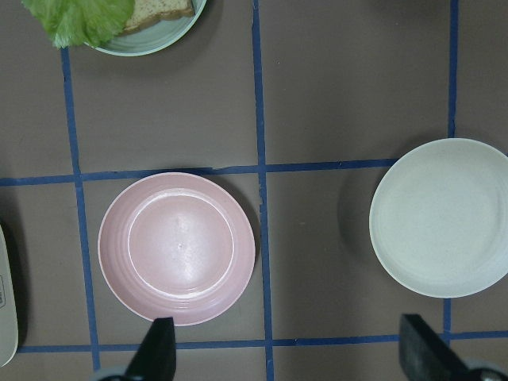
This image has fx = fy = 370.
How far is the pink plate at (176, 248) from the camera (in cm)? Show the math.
Actual span ≈ 20.4 cm
Opposite edges: (98, 249), (255, 249)
Span in pixels = 255 - 98 = 157 px
Distance = focal length * actual span / span in pixels = 370 * 20.4 / 157 = 48.1 cm
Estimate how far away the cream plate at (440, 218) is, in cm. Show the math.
Actual span ≈ 20.1 cm
Opposite edges: (438, 140), (438, 298)
Span in pixels = 298 - 140 = 158 px
Distance = focal length * actual span / span in pixels = 370 * 20.1 / 158 = 47.1 cm
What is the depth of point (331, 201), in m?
0.48
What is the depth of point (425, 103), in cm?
46.7
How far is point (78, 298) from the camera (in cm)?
51.0
